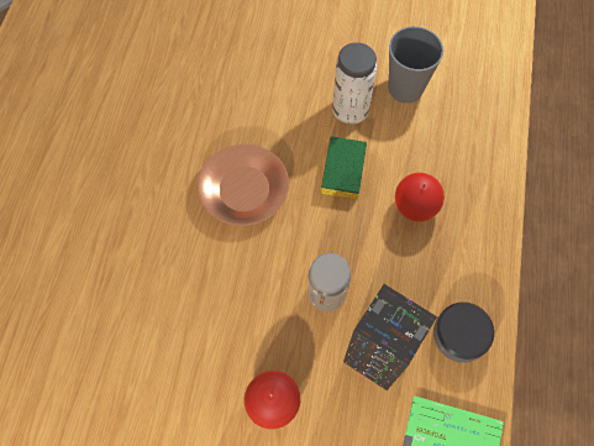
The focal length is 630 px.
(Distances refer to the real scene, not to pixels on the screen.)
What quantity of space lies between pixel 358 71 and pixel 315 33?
0.246 metres

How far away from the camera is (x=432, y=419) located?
0.879 metres

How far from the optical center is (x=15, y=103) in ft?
3.601

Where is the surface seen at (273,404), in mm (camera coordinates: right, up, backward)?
(-30, -238, -832)

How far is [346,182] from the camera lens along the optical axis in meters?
1.007

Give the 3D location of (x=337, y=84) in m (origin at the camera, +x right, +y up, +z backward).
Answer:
(0.065, 0.219, -0.998)

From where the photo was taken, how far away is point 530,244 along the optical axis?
181.1 cm

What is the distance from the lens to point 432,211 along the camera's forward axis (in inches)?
37.80

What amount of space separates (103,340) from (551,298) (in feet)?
4.224

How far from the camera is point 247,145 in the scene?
1.041 m

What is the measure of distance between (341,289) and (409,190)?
19.9 cm

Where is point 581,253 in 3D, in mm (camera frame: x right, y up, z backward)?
(831, -90, -1798)

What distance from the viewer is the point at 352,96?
39.37 inches

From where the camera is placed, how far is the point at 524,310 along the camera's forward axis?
1.732m

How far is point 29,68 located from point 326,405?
76.5cm

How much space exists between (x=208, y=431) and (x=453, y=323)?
38.1 cm

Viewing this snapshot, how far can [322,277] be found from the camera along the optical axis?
34.04 inches
